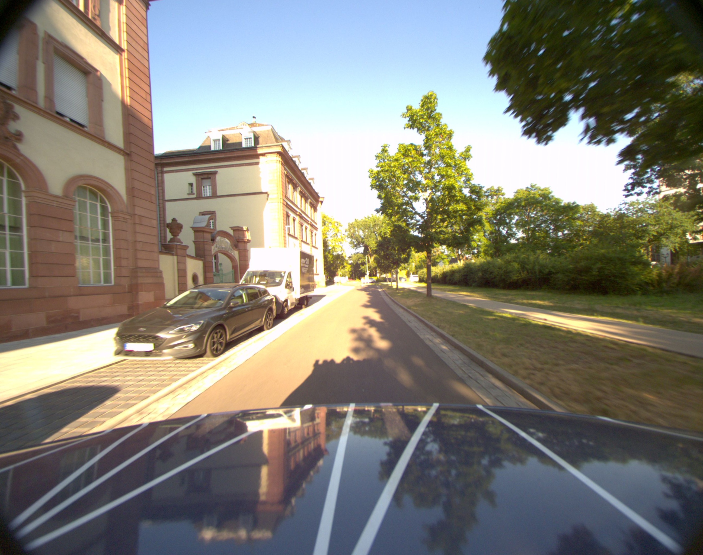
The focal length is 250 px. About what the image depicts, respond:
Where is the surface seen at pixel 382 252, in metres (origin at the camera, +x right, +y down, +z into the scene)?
(2.95, -2.77, 24.61)

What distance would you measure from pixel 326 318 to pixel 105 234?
355 inches

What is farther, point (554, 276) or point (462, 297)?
point (462, 297)

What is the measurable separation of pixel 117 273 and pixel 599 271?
1891 centimetres

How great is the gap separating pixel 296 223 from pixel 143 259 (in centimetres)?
2138

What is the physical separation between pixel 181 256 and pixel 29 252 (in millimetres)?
5660

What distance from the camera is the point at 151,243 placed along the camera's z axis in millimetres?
10641

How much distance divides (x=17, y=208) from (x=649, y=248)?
65.9m

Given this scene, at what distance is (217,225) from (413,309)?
24.0 meters

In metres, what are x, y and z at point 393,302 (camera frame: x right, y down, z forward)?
(2.72, 1.46, 16.45)

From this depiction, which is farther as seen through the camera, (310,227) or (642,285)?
(310,227)

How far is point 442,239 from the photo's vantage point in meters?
13.0

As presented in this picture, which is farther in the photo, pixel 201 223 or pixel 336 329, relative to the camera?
pixel 201 223

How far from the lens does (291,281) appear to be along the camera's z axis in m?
11.5

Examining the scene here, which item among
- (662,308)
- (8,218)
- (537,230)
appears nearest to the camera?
(8,218)

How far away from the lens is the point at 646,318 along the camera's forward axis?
7.09m

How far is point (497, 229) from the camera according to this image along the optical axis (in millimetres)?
68641

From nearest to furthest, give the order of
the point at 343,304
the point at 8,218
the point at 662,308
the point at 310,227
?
the point at 8,218 < the point at 662,308 < the point at 343,304 < the point at 310,227

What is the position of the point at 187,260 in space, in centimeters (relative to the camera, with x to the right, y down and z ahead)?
(-907, -108, 1349)

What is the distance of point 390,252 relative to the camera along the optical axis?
2661 cm

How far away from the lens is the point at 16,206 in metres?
7.20

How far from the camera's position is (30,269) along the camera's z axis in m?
7.14

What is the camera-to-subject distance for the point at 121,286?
9.44 metres
